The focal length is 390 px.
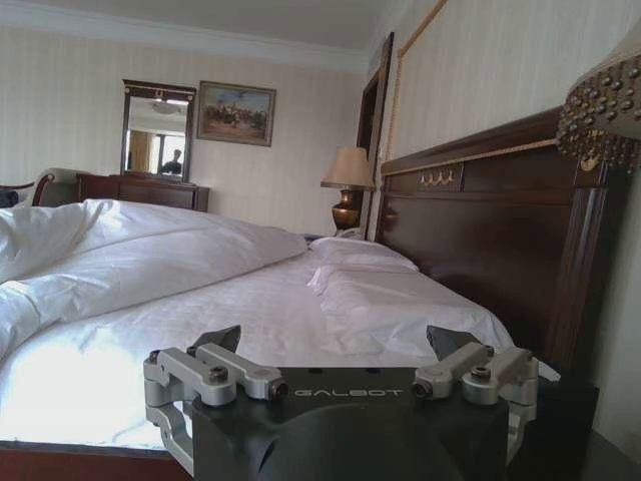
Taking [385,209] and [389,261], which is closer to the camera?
[389,261]

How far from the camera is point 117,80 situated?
13.490 feet

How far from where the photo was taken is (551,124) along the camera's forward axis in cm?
93.7

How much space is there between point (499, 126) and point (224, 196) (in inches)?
138.67

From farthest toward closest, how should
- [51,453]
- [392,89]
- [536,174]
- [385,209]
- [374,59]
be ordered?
[374,59]
[392,89]
[385,209]
[536,174]
[51,453]

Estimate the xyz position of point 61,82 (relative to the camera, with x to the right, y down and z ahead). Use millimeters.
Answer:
(-2667, -1688, 4082)

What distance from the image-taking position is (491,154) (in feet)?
3.947

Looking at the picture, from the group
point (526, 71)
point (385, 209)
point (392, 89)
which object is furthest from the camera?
point (392, 89)

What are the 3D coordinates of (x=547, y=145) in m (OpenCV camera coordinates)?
(0.577, -0.242, 0.967)

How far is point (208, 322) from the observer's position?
3.259 ft

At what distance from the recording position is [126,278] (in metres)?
1.016

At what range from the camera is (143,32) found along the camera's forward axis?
13.340ft

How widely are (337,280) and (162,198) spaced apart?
3.039m

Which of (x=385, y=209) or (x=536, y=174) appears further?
(x=385, y=209)

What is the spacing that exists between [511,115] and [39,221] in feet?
4.456

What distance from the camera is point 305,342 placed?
91.7 centimetres

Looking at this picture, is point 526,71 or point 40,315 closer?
point 40,315

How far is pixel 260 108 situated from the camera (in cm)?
422.8

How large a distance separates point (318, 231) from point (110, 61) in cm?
284.4

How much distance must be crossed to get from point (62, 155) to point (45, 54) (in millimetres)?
1035

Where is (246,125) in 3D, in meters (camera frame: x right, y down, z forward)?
(-0.743, -1.272, 4.241)

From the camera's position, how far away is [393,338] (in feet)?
3.016

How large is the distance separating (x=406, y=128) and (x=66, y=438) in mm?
2240
